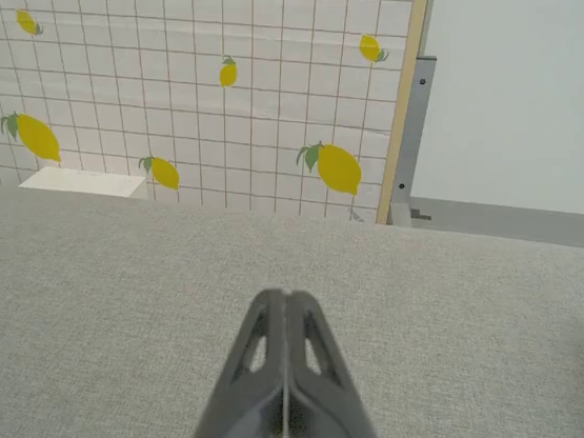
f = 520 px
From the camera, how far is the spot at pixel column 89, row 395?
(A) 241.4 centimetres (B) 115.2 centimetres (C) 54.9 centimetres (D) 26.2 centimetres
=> (D)
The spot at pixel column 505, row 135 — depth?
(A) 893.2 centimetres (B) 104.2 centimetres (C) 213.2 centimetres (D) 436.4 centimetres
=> (B)
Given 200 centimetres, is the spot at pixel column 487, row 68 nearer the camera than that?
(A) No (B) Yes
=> (B)
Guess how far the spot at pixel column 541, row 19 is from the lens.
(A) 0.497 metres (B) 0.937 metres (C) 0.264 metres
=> (B)
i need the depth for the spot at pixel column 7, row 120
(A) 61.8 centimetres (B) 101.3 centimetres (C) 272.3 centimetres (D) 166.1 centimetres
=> (B)
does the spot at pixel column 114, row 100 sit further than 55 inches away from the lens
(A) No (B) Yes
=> (A)
